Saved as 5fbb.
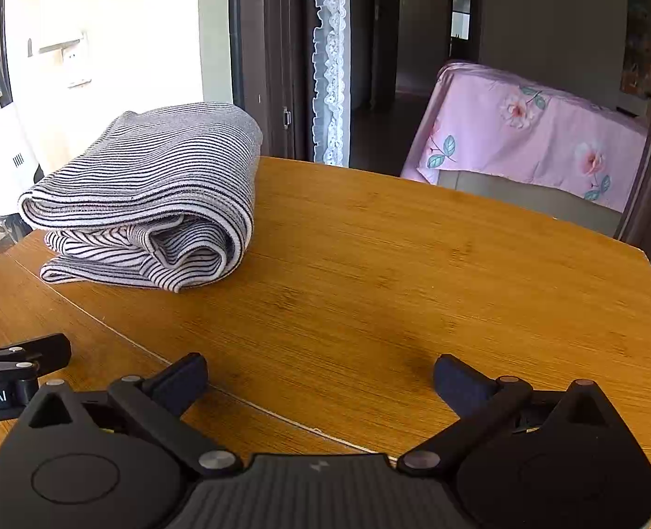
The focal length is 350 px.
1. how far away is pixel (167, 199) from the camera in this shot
168 millimeters
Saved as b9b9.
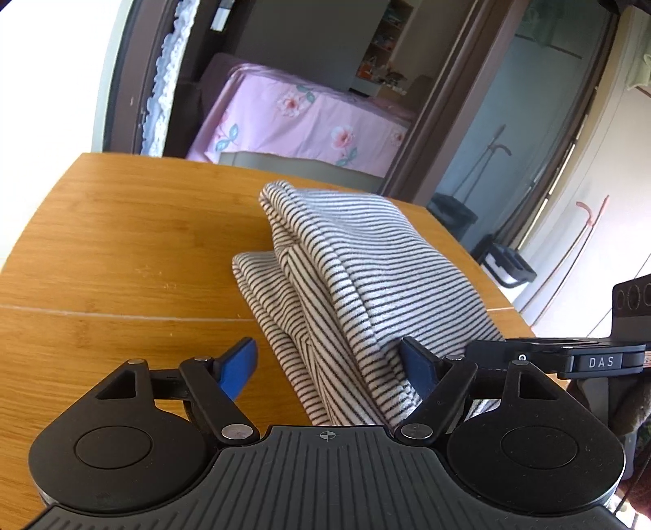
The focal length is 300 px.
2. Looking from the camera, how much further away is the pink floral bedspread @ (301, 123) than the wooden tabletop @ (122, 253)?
961 millimeters
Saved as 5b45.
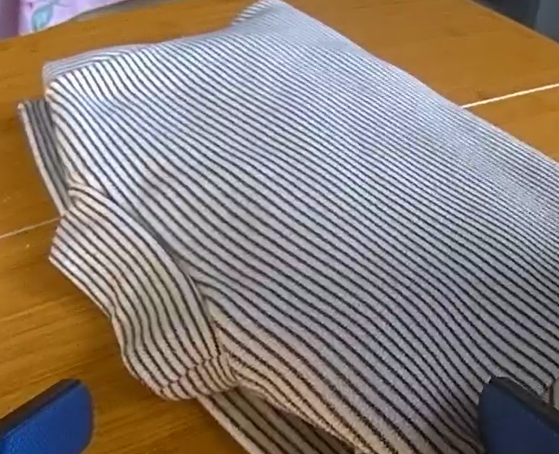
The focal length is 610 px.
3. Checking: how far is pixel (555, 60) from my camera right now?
443 millimeters
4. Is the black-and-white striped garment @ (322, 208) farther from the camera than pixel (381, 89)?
No
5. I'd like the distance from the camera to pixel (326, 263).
190 millimeters
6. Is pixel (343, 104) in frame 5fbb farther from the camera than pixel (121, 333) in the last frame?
Yes
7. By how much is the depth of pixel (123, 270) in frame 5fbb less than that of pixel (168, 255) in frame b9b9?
30 millimeters
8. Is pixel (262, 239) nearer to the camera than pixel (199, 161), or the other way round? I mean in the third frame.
Pixel (262, 239)
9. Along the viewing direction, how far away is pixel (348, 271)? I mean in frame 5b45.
187 millimeters
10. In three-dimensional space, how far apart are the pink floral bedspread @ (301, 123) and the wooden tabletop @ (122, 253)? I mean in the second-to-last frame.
1129 millimeters
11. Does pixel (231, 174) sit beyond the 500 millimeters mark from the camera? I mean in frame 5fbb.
No
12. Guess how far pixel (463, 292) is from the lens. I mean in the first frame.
199 millimeters
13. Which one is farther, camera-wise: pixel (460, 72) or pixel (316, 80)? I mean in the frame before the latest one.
Pixel (316, 80)
